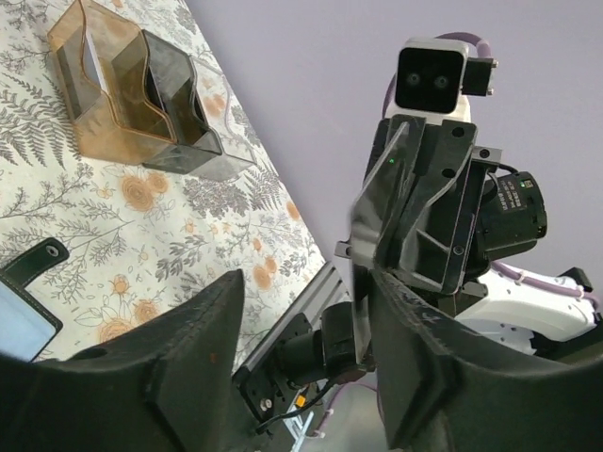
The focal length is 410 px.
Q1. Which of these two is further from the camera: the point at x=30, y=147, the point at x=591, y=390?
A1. I'd go with the point at x=30, y=147.

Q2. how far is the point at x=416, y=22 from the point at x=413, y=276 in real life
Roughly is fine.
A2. It's about 61 cm.

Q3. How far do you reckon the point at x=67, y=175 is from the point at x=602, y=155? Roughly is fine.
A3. Just about 75 cm.

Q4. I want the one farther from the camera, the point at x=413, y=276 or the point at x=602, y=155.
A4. The point at x=602, y=155 is further away.

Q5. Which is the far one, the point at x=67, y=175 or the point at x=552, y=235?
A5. The point at x=552, y=235 sits farther back.

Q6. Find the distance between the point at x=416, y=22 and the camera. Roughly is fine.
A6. Roughly 67 cm.

